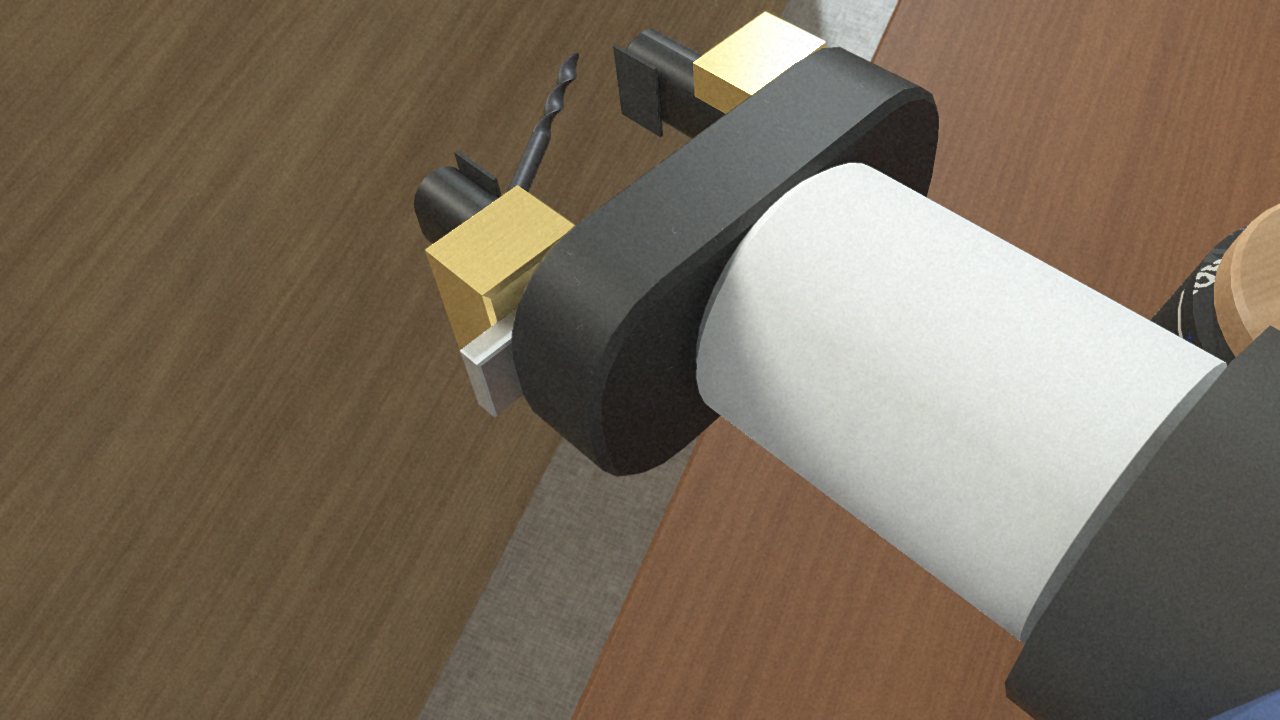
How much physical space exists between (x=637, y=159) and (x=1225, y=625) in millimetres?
1074

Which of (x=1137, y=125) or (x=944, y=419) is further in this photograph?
(x=1137, y=125)

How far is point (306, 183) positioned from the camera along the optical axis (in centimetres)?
56.4

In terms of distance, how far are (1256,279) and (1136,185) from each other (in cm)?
16.4

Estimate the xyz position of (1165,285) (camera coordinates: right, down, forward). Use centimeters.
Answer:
(22.5, -3.2, 46.9)

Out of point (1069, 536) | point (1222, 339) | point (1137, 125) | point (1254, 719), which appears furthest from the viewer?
point (1137, 125)

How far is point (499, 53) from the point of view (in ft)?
2.400

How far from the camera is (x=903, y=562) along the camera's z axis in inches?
16.25

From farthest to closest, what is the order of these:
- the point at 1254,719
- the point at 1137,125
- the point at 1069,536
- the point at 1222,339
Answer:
the point at 1137,125
the point at 1222,339
the point at 1069,536
the point at 1254,719

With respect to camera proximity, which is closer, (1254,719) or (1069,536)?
(1254,719)

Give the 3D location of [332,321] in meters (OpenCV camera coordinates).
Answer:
(-0.182, -0.023, 0.650)

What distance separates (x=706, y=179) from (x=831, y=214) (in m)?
0.025

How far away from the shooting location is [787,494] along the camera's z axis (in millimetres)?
424

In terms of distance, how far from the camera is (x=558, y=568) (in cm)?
128.0

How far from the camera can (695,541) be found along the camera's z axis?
41.5 cm

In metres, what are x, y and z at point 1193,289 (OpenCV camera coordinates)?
(0.183, -0.023, 0.362)

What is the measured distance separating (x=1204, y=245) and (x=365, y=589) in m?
0.662

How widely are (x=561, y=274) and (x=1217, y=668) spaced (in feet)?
0.386

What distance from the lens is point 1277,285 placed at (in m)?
0.339

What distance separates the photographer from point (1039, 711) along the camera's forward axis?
0.557 ft

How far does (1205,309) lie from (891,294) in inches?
8.82

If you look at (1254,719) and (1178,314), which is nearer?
(1254,719)

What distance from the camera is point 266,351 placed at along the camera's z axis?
1.936 ft
